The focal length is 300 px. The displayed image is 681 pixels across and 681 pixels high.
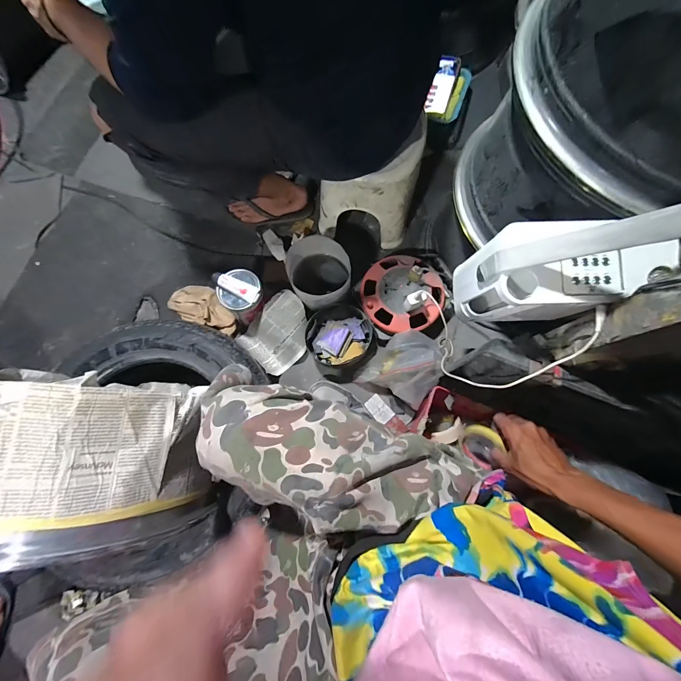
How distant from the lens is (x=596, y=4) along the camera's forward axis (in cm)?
32.3

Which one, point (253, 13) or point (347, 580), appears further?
point (253, 13)

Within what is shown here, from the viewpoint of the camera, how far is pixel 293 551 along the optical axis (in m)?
0.468

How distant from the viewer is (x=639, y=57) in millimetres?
302

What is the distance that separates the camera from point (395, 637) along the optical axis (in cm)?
24.1

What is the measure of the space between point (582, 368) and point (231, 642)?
1.867ft

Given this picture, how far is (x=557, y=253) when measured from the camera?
328mm

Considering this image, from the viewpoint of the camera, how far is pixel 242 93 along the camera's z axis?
1.545 feet

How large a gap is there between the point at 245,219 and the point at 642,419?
0.967 metres

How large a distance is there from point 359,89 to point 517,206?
32.2 centimetres

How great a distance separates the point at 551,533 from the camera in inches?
14.32

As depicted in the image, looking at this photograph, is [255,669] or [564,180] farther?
[564,180]

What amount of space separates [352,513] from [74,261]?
3.547 feet

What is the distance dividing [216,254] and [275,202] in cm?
23.3

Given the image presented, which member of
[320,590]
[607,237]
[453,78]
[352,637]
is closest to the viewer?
[607,237]

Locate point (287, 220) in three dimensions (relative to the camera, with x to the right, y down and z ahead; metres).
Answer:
(-0.160, -0.361, 0.914)

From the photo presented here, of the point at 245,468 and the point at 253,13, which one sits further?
the point at 253,13

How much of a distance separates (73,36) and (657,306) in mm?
858

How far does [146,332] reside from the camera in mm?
685

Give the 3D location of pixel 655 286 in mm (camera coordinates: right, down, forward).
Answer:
(313, -53, 303)

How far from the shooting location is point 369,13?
0.416 m

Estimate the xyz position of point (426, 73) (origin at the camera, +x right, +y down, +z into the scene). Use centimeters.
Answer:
(15.2, -47.1, 53.7)

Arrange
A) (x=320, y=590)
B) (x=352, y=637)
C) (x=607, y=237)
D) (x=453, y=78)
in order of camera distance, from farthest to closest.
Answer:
1. (x=453, y=78)
2. (x=320, y=590)
3. (x=352, y=637)
4. (x=607, y=237)
